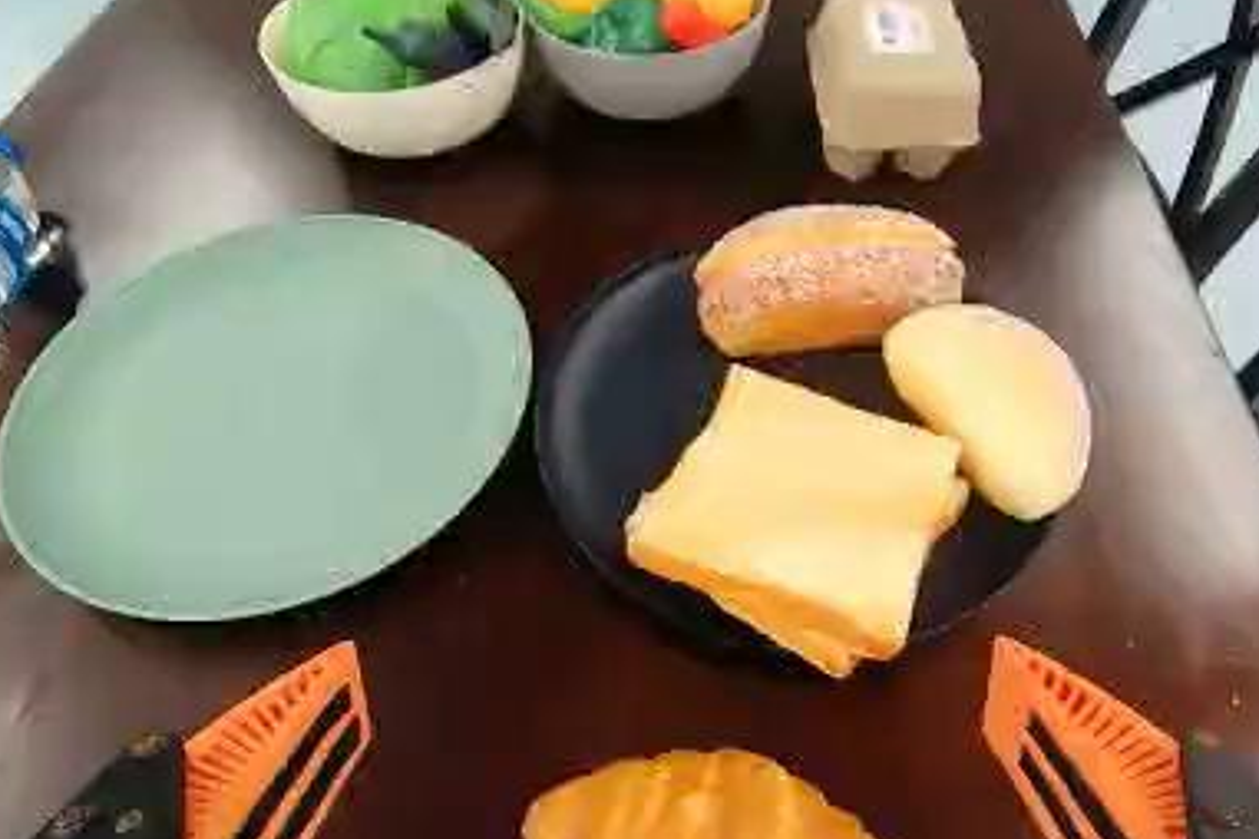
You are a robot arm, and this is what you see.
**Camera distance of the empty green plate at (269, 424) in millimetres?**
389 millimetres

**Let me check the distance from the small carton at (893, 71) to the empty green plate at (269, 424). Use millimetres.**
400 millimetres

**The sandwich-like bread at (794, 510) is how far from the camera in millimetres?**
317 millimetres

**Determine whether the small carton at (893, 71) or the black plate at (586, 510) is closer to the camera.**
The black plate

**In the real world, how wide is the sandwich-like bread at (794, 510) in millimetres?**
107 millimetres

